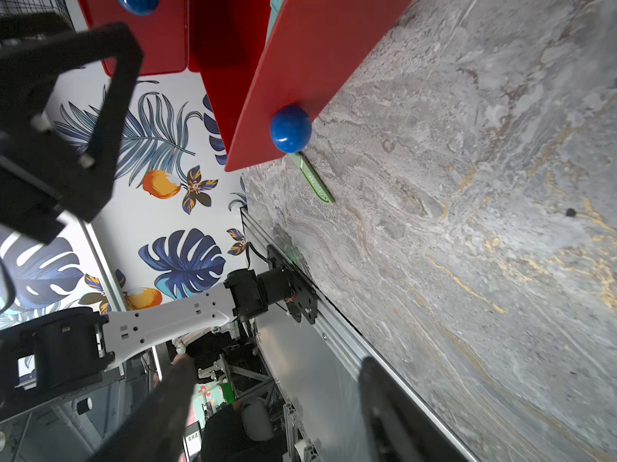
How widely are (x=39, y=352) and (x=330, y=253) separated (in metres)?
0.377

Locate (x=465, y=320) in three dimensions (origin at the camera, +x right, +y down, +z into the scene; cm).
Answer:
(13.1, 7.1, 23.9)

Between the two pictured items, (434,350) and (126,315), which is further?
(126,315)

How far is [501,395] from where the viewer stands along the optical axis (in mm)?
231

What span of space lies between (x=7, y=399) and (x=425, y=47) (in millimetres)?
501

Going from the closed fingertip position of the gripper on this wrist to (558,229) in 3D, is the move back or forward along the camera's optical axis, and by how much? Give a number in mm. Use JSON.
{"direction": "forward", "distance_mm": 77}

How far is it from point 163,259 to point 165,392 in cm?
70.5

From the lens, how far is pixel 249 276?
1.638 feet

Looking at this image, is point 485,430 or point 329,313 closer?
point 485,430

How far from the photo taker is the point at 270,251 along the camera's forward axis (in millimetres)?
599

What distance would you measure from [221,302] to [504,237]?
39.7cm

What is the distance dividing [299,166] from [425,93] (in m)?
0.209

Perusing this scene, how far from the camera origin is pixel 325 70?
0.159 metres

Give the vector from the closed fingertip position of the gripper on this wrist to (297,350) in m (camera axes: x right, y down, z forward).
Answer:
(-0.019, 0.216, 0.527)

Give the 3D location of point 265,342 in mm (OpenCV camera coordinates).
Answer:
(-155, 361, 898)

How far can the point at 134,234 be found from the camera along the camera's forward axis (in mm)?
611

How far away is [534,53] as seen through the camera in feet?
0.523

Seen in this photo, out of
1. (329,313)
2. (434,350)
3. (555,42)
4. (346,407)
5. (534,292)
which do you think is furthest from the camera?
(346,407)

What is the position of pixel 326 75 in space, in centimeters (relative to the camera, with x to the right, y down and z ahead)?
(1.0, -9.1, 16.4)

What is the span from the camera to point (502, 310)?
211mm

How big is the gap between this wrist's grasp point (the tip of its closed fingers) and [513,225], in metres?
0.182

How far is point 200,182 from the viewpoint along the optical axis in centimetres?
66.3

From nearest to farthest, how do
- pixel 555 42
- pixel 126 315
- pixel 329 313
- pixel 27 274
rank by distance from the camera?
1. pixel 555 42
2. pixel 126 315
3. pixel 329 313
4. pixel 27 274

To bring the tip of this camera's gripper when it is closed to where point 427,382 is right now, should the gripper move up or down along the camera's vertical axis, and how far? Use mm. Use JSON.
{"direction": "down", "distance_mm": 101}

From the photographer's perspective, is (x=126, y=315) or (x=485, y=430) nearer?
(x=485, y=430)

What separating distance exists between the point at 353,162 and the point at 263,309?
0.320 meters

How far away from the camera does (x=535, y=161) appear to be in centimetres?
17.2
